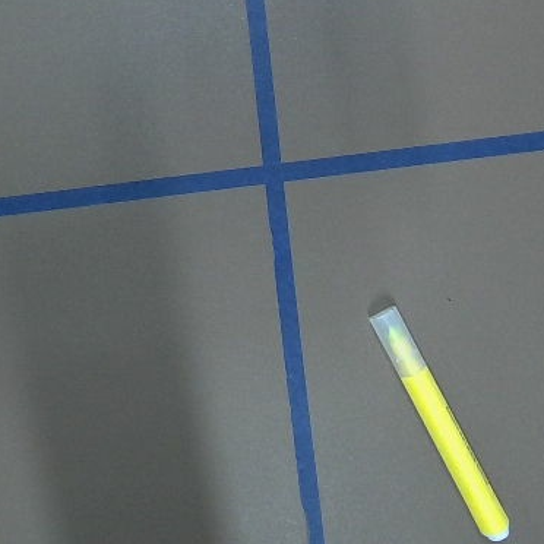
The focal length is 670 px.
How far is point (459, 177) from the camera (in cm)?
36.1
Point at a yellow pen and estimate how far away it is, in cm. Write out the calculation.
Location: (486, 508)
Endpoints: (382, 310), (502, 540)
Size in the image = sqrt((502 - 382)**2 + (540 - 310)**2) = 259 px
True size ~ 13.7 cm
Depth = focal length * true size / size in the image = 670 * 13.7 / 259 = 35.4 cm
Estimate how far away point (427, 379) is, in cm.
35.9
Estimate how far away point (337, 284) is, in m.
0.365
